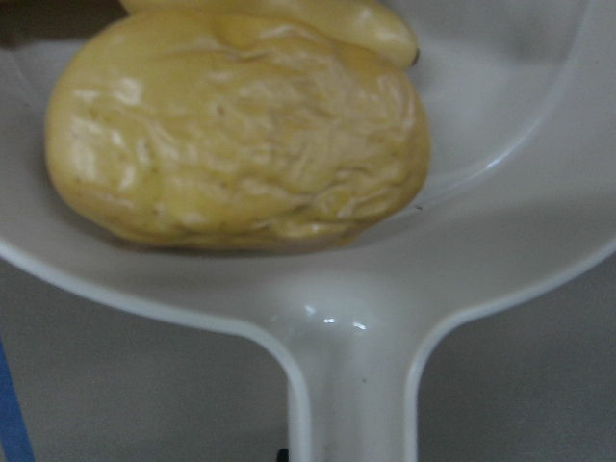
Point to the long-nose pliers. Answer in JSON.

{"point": null}

Need depth of the potato seen at 242,144 from the camera. Give it in m. Answer in JSON.

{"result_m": 0.099}

